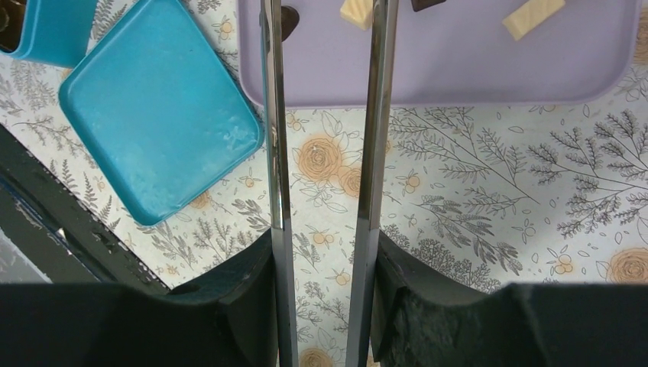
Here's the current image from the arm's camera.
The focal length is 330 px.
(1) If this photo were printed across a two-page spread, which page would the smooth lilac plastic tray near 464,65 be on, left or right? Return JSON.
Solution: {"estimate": "right"}
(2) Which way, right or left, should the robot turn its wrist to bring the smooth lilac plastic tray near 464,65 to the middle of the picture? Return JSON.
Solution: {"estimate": "right"}
